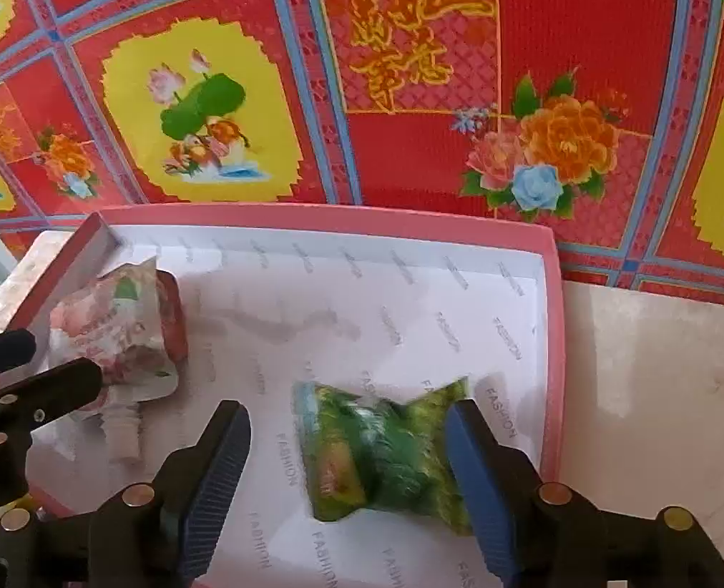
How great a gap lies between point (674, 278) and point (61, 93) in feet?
1.18

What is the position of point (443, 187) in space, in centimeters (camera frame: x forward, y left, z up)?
(19.3, -3.7, 4.8)

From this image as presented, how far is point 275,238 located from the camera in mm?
234

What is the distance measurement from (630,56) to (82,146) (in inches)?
11.64

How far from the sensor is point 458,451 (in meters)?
0.10

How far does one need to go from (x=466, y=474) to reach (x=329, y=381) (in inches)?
3.82

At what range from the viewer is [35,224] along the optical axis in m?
0.32

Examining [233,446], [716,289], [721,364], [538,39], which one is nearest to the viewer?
[233,446]

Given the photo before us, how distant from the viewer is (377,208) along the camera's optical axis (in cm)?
20.4

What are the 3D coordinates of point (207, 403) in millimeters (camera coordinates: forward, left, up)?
(185, 69, -49)

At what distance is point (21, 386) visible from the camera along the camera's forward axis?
12.0 cm

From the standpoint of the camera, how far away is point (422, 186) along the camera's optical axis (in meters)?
0.20

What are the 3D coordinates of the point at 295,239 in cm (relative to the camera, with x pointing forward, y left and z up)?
(23.0, 3.5, 2.9)

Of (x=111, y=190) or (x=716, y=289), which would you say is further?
(x=111, y=190)

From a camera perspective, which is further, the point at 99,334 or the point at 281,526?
the point at 99,334

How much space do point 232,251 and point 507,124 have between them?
165 mm

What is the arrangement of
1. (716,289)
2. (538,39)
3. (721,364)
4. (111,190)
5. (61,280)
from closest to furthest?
(538,39) < (721,364) < (716,289) < (61,280) < (111,190)

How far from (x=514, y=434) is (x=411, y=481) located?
0.05 metres

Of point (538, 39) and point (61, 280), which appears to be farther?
point (61, 280)

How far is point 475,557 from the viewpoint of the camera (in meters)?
0.13

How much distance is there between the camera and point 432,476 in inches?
4.78

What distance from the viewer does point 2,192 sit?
0.29m

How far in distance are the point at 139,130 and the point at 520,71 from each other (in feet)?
0.64
